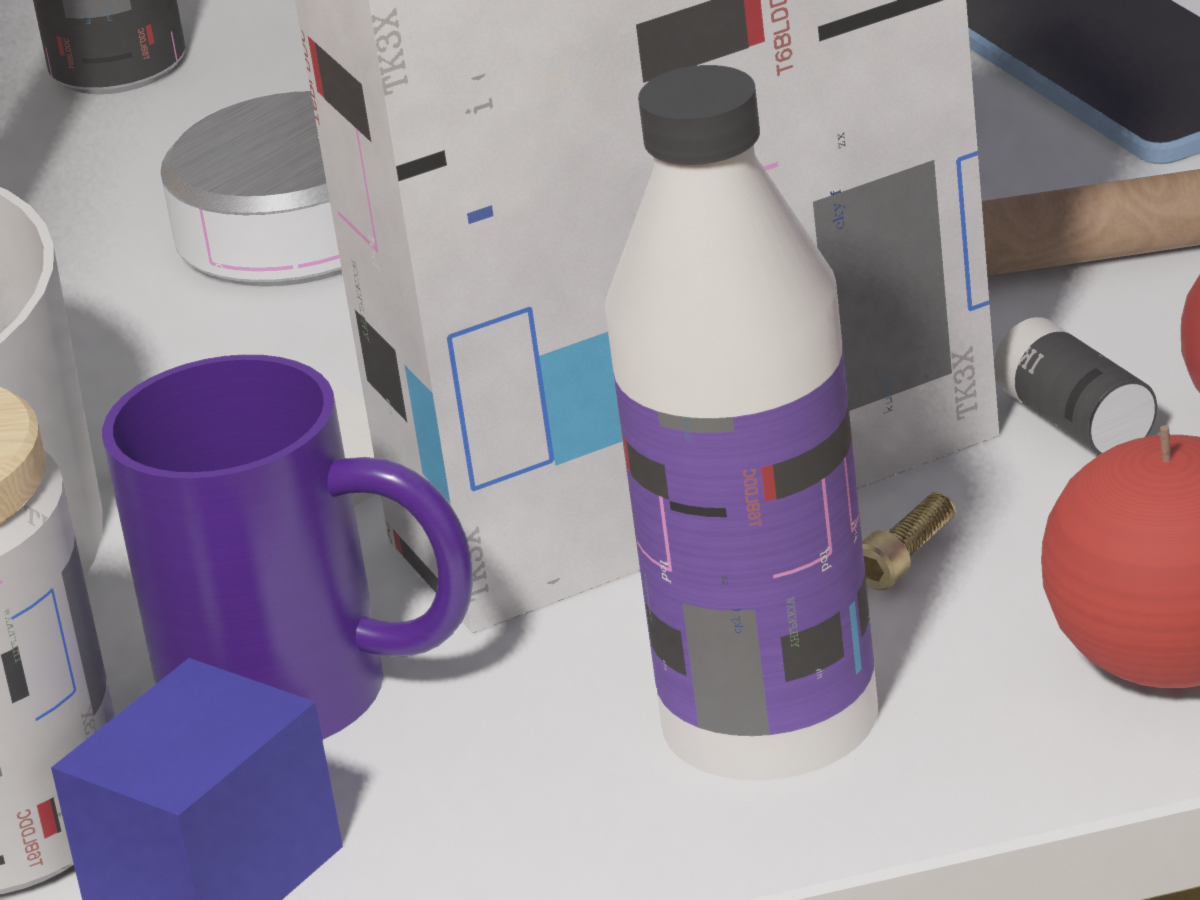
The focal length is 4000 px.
What length does the bottle have? I'd say 20.1 cm.
If you measured from the camera, would the bolt located at (x=904, y=541) or the can located at (x=253, y=194) be closer? Should be the bolt.
In the real world, how wide is the bottle? It measures about 6.0 cm.
For this image, determine the depth of the bottle. Roughly 103.7 cm from the viewpoint.
Would you mind estimating how wide the mug is? roughly 9.4 cm
